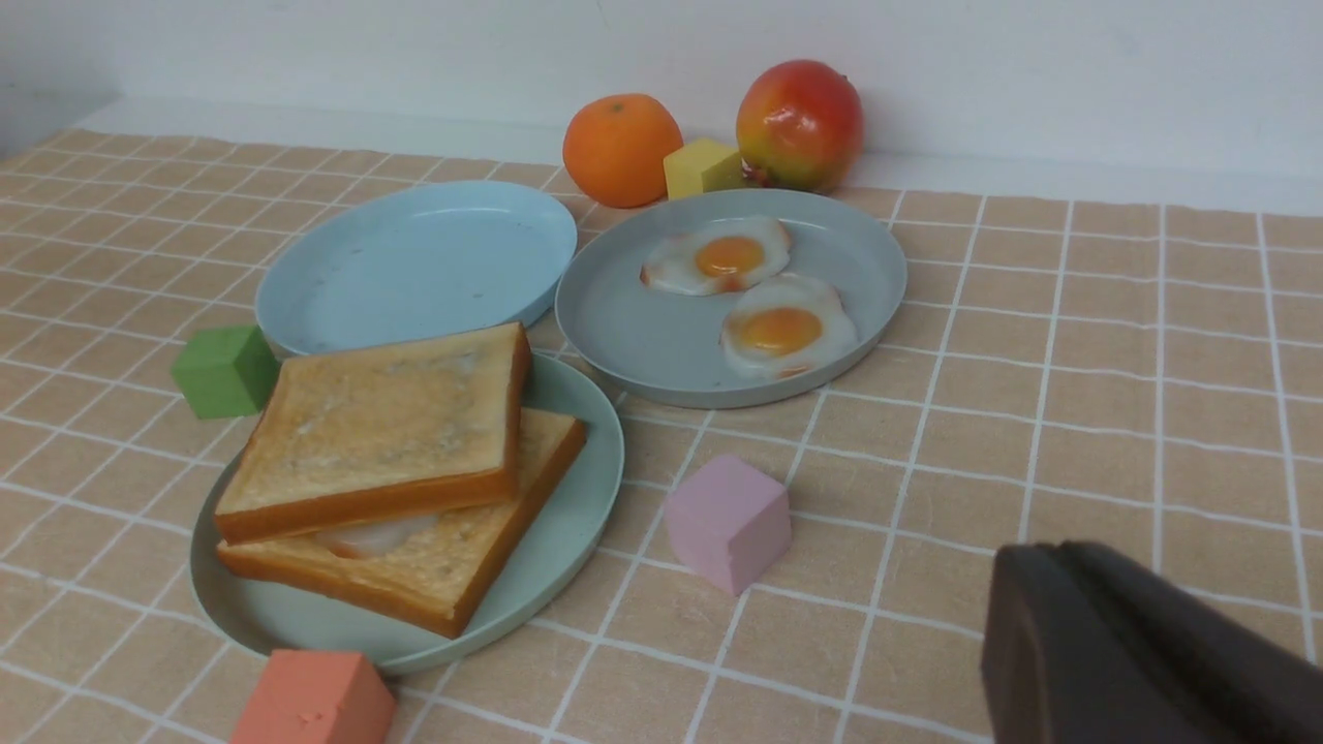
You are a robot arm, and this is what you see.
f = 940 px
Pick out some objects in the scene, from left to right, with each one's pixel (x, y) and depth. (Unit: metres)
green block: [231, 371], 0.468 m
green plate: [262, 617], 0.381 m
fried egg: [373, 539], 0.378 m
toasted bread slice: [430, 426], 0.388 m
light blue plate: [435, 259], 0.574 m
toasted bread slice: [439, 575], 0.368 m
orange fruit: [615, 148], 0.569 m
gray plate: [658, 347], 0.482 m
yellow block: [703, 165], 0.562 m
pink block: [729, 522], 0.346 m
fried egg: [730, 255], 0.525 m
fried egg: [789, 324], 0.472 m
red mango: [800, 126], 0.541 m

